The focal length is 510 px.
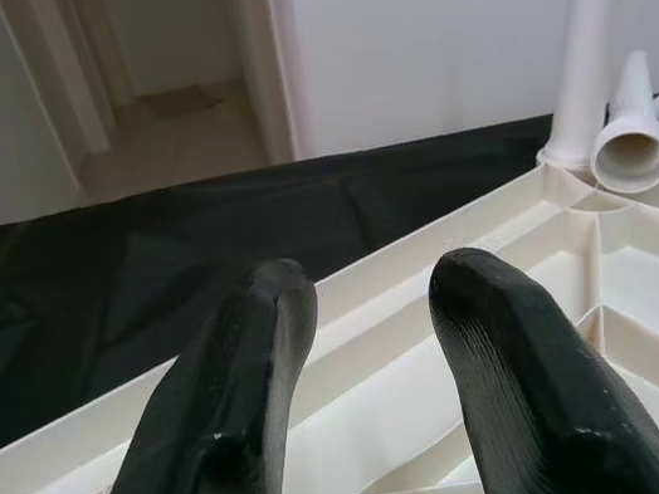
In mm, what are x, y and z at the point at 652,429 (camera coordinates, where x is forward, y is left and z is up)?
(60, -38, -21)

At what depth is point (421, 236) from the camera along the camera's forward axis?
1.023 ft

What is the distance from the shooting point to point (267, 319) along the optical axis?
0.237 feet

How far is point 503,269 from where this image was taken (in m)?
0.084

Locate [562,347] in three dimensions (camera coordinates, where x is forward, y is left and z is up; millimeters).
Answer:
(64, -29, -13)

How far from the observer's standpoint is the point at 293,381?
8.5 centimetres

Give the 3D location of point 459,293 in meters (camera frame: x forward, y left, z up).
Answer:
(0.086, -0.022, -0.008)

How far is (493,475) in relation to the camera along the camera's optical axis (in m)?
0.075

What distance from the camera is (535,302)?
0.236 ft

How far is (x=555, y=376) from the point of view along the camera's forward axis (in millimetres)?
61

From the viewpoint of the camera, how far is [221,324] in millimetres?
71

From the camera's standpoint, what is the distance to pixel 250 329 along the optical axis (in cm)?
7.0
